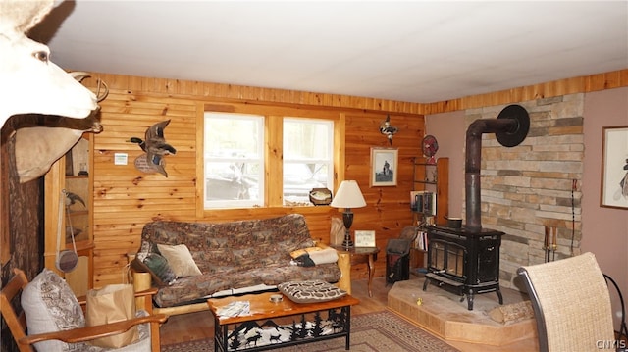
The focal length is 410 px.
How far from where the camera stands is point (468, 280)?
3.81 m

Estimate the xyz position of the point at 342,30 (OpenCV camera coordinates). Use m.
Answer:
(0.19, -0.95, 2.67)

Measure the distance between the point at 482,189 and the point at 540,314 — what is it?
3.58 meters

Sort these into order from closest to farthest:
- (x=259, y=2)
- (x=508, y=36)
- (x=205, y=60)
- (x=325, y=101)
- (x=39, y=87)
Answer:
(x=39, y=87) → (x=259, y=2) → (x=508, y=36) → (x=205, y=60) → (x=325, y=101)

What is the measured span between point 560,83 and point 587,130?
544 mm

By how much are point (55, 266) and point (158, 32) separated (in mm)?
1897

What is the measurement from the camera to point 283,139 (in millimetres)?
5098

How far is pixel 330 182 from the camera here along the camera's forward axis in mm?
5512

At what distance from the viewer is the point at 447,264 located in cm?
411

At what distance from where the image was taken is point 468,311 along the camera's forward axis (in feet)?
12.3

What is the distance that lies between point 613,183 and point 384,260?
283 centimetres

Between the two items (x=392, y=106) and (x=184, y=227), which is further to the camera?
(x=392, y=106)

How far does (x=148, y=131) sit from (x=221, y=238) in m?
1.34

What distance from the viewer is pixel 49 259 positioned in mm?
3033

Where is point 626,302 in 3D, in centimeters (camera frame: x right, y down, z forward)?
(276, 112, 361)

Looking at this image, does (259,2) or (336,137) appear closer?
(259,2)

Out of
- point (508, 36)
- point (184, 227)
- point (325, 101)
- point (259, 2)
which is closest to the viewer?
point (259, 2)

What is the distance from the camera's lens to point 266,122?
4.96 meters

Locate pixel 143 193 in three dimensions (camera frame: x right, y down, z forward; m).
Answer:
(-1.80, 0.19, 4.30)

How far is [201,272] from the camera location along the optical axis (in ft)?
13.1

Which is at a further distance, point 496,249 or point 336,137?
point 336,137

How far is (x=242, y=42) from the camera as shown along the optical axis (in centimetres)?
298

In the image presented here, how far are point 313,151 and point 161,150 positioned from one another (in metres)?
2.00
